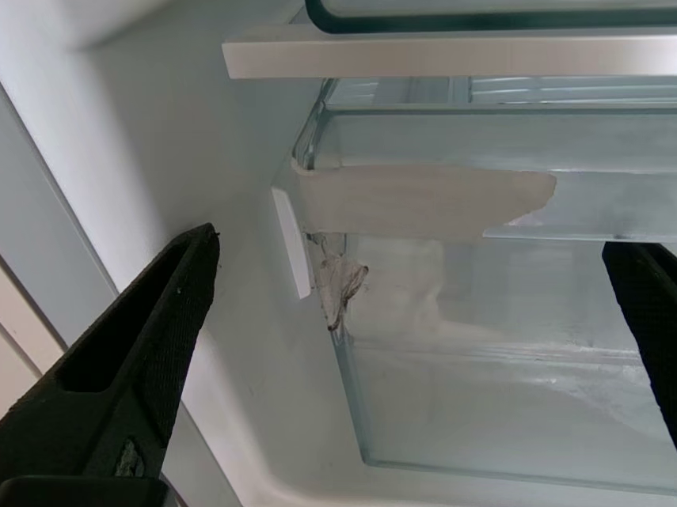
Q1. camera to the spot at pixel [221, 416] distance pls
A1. 18.5 cm.

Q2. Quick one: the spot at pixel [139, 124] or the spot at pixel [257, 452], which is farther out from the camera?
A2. The spot at pixel [257, 452].

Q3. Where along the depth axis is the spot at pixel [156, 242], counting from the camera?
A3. 13.9 cm.

